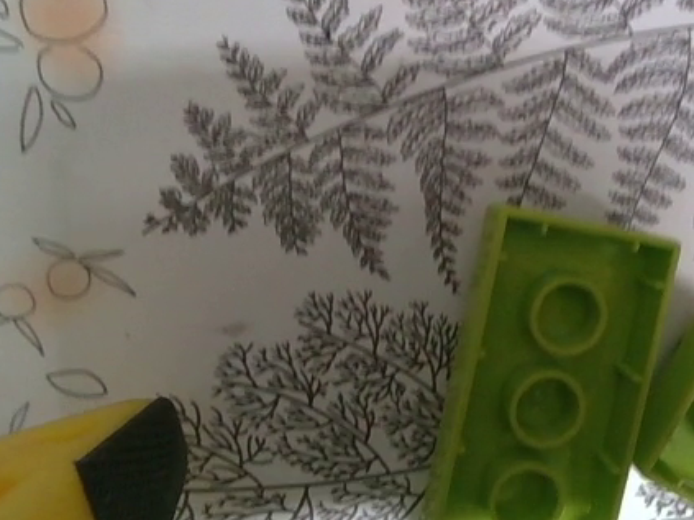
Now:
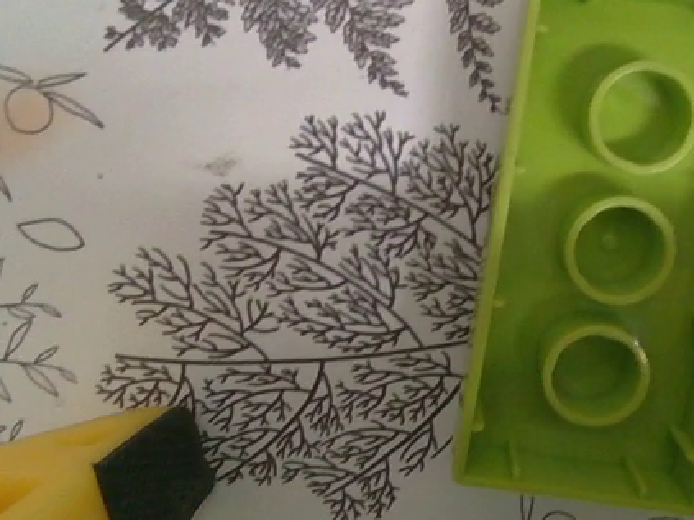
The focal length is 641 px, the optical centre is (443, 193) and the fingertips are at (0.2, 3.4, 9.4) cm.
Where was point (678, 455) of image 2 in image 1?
out of view
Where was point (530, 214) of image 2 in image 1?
[486, 383]
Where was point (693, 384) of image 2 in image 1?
[594, 506]
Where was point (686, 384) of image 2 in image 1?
[588, 503]
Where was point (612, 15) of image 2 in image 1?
[550, 246]
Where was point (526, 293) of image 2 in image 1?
[480, 441]
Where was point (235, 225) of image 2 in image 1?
[243, 377]
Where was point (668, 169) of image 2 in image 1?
[582, 350]
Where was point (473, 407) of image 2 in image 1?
out of view
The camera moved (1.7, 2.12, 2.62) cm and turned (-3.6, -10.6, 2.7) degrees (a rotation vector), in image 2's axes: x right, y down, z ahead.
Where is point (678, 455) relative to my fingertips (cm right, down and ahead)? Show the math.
Same point in image 1: out of view, so can't triangulate
Depth by eye ≈ 8.4 cm
Right of the camera = (x - centre x) · depth / focal length = (678 - 443) · 8.4 / 641 = 3.1 cm
Down from the camera = (y - centre y) · depth / focal length = (455 - 193) · 8.4 / 641 = 3.4 cm
Offset = (right, down, depth) - fingertips = (3.1, 3.4, 8.4) - (0.2, 3.4, 9.4) = (2.9, 0.0, -1.0) cm
Would the fingertips close on that exact spot? maybe
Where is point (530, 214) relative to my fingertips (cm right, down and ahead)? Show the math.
Same point in image 1: (486, 383)
Lens distortion: small
Corrected for the turn = (486, 383) rotated by (3.6, 10.6, -2.7) degrees = (615, 340)
Disparity in y = 340 - 214 = 126 px
Pixels from centre = 340 - 193 = 147 px
Depth = (focal length · move down - pixels from centre · move ahead) / disparity = (641 · 2.12 - 147 · 2.62) / 126 = (1358.92 - 385.14) / 126 = 973.78 / 126 = 7.7 cm
Right of the camera = (x - centre x) · depth / focal length = (530 - 443) · 7.7 / 641 = 1.0 cm
Down from the camera = (y - centre y) · depth / focal length = (214 - 193) · 7.7 / 641 = 0.3 cm
Offset = (right, down, depth) - fingertips = (1.0, 0.3, 7.7) - (0.2, 3.4, 9.4) = (0.8, -3.1, -1.7) cm
Would the fingertips close on that exact spot? no
